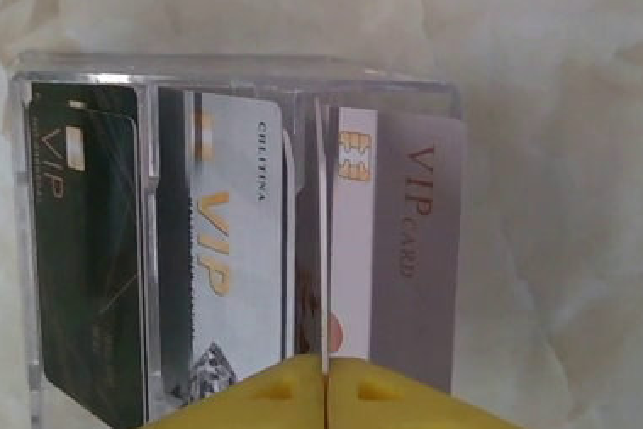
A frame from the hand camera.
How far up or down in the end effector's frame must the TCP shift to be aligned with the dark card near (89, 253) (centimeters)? You'd move 3.0 cm down.
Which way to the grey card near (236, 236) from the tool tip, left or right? Left, judging by the image.
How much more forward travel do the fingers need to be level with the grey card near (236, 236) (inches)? Looks like 2.5 in.
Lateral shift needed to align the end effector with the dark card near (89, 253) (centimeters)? About 6.2 cm left, I think.
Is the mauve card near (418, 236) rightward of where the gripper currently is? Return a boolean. True
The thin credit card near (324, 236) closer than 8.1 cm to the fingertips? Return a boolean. True
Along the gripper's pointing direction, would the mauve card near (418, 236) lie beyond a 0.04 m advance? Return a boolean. True
